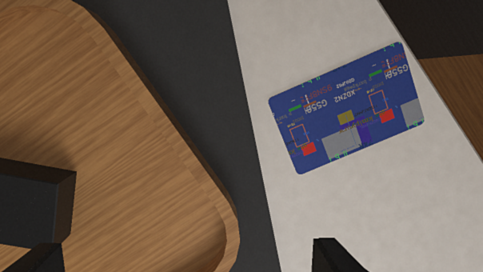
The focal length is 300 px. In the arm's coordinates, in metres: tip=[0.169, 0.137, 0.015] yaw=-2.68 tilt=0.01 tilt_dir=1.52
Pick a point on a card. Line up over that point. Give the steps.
Card: at (348, 109)
Spot straight below the gripper: (203, 180)
Offset right in the image ≈ 0.088 m
Offset up in the image ≈ 0.039 m
Image right, in the arm's axes = (cos(yaw), sin(yaw)) = (cos(-2.68), sin(-2.68)) = (-0.895, -0.445)
Image up, in the arm's axes = (-sin(yaw), cos(yaw)) = (0.445, -0.895)
Move = offset right × image right + offset up × image up = 0.088 × (-0.895, -0.445) + 0.039 × (0.445, -0.895) = (-0.061, -0.074) m
Target = tip + move = (0.169, 0.137) + (-0.061, -0.074) = (0.108, 0.063) m
Length of the move = √((-0.061)² + (-0.074)²) = 0.096 m
Lined up before moving (within 0.02 m)? 0.096 ≥ 0.02, so no
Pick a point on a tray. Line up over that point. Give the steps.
Tray: at (99, 138)
Spot straight below the gripper: (203, 180)
Offset right in the image ≈ -0.064 m
Offset up in the image ≈ 0.023 m
Image right, in the arm's axes = (cos(yaw), sin(yaw)) = (cos(-2.68), sin(-2.68)) = (-0.895, -0.445)
Image up, in the arm's axes = (-sin(yaw), cos(yaw)) = (0.445, -0.895)
Move = offset right × image right + offset up × image up = -0.064 × (-0.895, -0.445) + 0.023 × (0.445, -0.895) = (0.068, 0.008) m
Target = tip + move = (0.169, 0.137) + (0.068, 0.008) = (0.237, 0.145) m
Length of the move = √(0.068² + 0.008²) = 0.068 m
Lined up before moving (within 0.02 m)? 0.068 ≥ 0.02, so no
